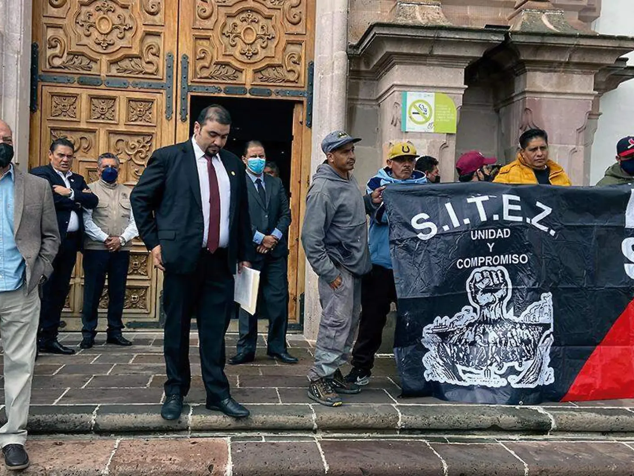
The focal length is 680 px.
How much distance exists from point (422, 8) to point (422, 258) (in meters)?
3.41

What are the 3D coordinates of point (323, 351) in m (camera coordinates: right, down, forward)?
(0.05, 0.87, 5.27)

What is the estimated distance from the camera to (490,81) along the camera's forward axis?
8.34 m

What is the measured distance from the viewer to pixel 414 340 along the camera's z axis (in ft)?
17.8

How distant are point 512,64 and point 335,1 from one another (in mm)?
2143

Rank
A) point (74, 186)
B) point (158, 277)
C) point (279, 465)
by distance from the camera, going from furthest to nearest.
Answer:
1. point (158, 277)
2. point (74, 186)
3. point (279, 465)

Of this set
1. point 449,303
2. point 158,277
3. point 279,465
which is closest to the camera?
point 279,465

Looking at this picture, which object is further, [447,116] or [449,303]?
[447,116]

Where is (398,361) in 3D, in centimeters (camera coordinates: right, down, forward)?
(65, 99, 543)

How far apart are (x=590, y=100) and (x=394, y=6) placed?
244 centimetres

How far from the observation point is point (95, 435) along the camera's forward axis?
4.67 meters

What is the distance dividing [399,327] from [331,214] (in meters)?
1.09

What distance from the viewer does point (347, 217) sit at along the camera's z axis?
5.24 m

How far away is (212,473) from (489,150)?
5681 mm

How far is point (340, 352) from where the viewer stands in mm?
5270

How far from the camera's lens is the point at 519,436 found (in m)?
4.97

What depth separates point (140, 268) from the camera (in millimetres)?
8195

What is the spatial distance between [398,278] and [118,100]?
14.6 feet

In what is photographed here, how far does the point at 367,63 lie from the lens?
7.96 m

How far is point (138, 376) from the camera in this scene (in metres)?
5.86

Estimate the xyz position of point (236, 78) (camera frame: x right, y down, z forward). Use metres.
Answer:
(-0.97, -1.93, 8.25)

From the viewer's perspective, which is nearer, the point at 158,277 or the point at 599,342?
the point at 599,342
